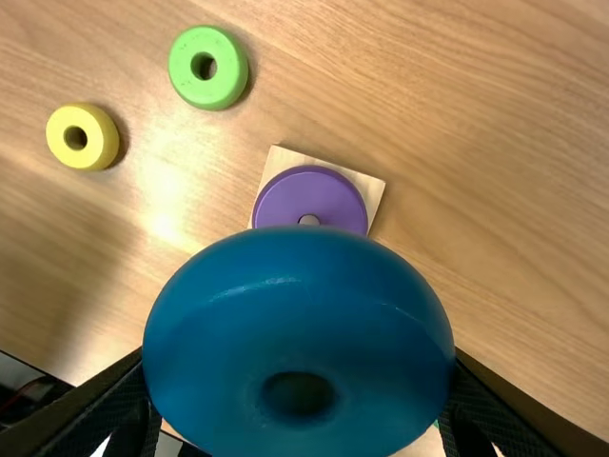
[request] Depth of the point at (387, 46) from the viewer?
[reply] 24.7 cm
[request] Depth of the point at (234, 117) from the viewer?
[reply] 26.7 cm
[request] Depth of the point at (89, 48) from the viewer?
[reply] 26.1 cm
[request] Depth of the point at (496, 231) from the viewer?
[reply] 27.5 cm
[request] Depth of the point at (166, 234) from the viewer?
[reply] 29.4 cm
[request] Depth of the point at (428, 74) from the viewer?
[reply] 25.0 cm
